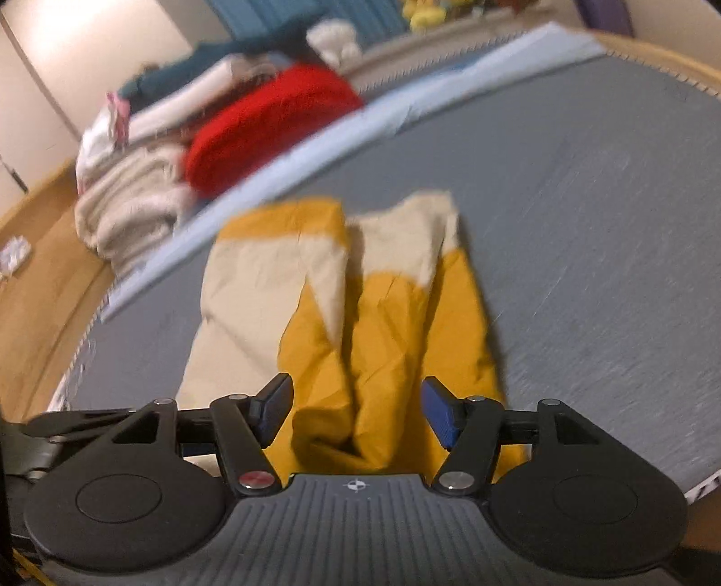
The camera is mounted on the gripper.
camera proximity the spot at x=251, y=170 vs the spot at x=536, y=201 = The spot at x=536, y=201.
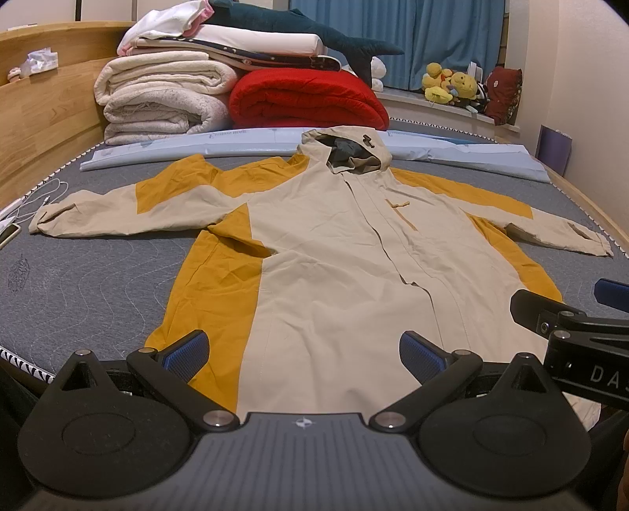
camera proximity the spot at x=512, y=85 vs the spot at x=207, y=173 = The spot at x=207, y=173.
